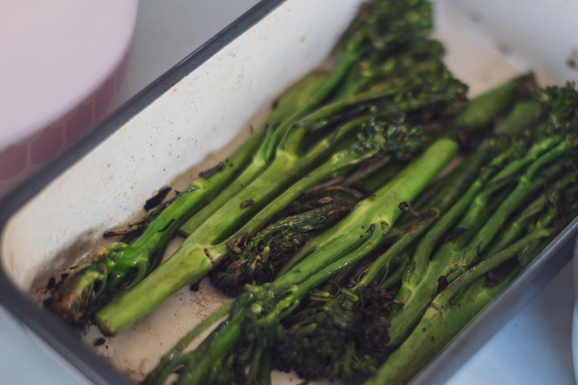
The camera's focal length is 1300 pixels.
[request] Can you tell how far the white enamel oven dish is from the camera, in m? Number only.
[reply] 0.500
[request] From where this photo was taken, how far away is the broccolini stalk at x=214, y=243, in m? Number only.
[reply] 0.464
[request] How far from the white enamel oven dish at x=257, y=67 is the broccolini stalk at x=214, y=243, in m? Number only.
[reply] 0.076
